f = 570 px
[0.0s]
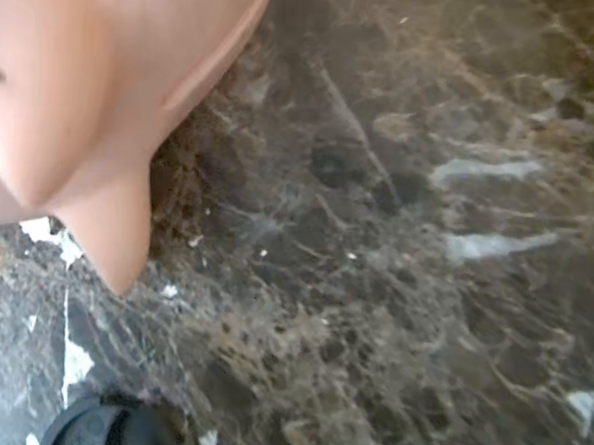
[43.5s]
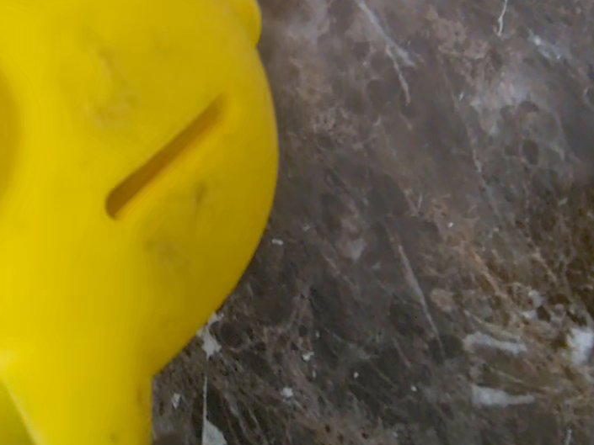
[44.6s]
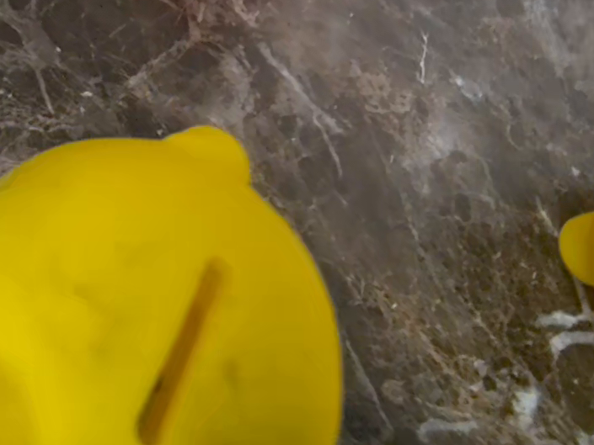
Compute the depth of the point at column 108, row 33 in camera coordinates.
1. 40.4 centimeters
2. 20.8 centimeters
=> 2. 20.8 centimeters
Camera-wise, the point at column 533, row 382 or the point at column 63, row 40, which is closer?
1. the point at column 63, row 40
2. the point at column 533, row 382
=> 1. the point at column 63, row 40
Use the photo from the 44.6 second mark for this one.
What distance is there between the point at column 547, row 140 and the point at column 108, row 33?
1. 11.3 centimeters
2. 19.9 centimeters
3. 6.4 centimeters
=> 2. 19.9 centimeters
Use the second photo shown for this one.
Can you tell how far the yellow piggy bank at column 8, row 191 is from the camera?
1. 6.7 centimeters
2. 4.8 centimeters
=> 1. 6.7 centimeters
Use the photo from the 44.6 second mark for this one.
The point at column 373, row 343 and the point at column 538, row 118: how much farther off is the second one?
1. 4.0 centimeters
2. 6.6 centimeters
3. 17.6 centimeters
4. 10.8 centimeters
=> 2. 6.6 centimeters
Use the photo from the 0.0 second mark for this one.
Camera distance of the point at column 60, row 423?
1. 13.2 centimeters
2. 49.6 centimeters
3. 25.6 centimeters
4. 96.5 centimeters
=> 1. 13.2 centimeters
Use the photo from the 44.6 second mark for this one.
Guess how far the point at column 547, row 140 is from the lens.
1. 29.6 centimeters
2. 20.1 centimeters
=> 1. 29.6 centimeters
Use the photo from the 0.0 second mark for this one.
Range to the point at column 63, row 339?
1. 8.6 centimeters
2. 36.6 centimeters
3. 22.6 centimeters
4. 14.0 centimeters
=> 4. 14.0 centimeters
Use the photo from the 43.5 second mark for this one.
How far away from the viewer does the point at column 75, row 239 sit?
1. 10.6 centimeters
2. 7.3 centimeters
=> 2. 7.3 centimeters
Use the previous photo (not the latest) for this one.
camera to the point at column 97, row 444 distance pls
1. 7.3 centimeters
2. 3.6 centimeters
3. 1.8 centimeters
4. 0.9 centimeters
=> 1. 7.3 centimeters
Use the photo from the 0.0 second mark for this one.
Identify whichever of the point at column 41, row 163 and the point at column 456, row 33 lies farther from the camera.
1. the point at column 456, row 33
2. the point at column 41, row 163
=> 1. the point at column 456, row 33
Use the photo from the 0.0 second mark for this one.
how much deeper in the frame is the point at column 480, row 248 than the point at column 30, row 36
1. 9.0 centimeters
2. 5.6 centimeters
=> 1. 9.0 centimeters
